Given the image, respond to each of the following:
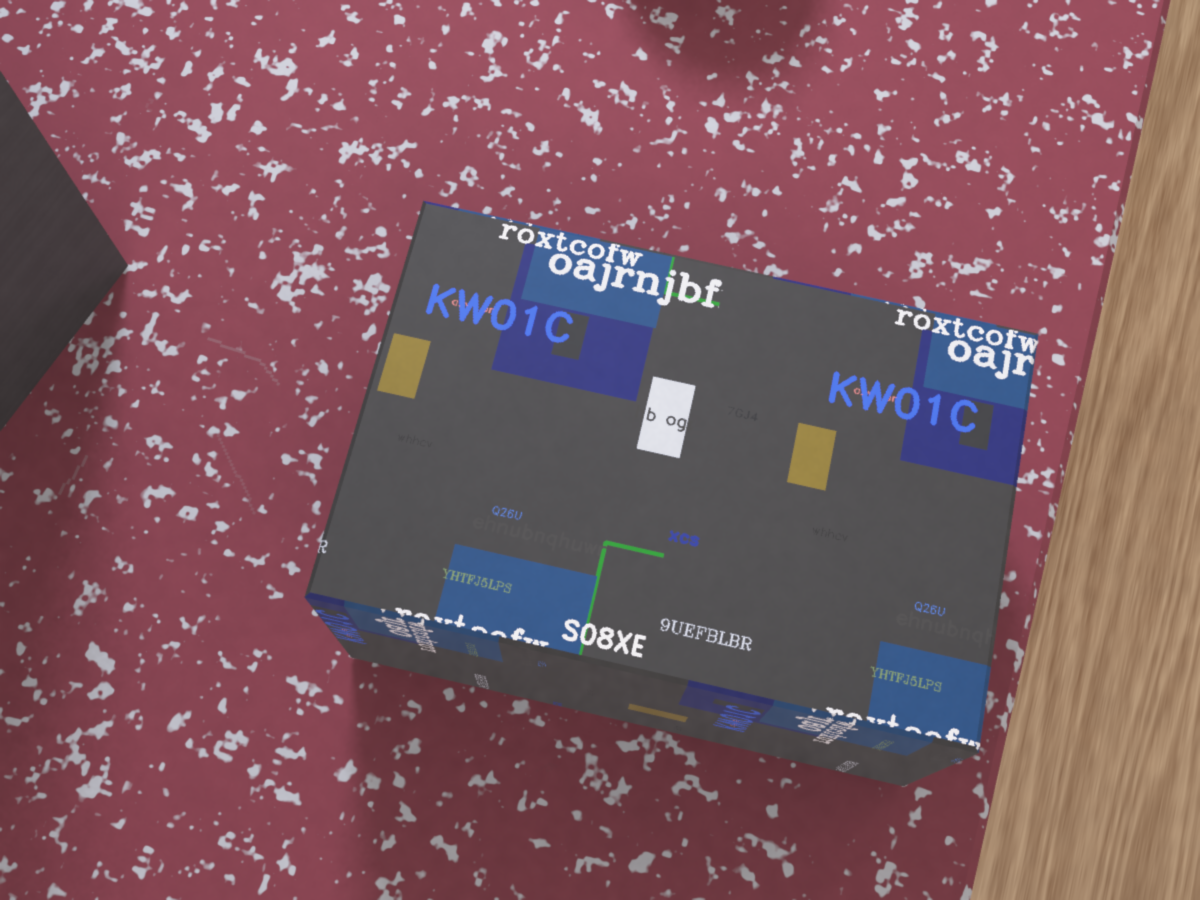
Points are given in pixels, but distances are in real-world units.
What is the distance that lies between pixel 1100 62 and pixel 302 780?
221 millimetres

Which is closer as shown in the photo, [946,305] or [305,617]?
[305,617]

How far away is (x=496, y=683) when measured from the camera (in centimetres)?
25.7

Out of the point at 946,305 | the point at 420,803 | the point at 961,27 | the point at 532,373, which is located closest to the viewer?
the point at 532,373

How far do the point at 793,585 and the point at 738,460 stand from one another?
0.84 inches

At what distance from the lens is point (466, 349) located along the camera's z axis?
232mm

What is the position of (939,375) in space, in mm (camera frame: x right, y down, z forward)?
(54, -12, 232)

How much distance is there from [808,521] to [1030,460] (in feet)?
0.260

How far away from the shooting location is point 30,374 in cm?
28.0

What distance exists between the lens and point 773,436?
0.229 meters

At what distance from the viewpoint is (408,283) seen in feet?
0.773

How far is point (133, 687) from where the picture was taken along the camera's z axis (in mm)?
266

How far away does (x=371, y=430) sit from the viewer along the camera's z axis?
0.227 m

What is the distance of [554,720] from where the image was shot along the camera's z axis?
0.266m

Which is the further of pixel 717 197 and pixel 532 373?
pixel 717 197

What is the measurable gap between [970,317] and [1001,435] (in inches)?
2.71

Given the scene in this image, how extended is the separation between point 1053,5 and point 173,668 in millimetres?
230

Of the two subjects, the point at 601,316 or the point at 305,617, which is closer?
the point at 601,316

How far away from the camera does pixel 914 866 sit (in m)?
0.259

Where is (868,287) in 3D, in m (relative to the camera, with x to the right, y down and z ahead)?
(0.054, -0.033, 0.294)

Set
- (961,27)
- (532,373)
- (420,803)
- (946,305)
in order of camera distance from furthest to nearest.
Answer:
(961,27)
(946,305)
(420,803)
(532,373)

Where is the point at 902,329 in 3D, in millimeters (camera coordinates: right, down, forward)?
(49, -19, 235)
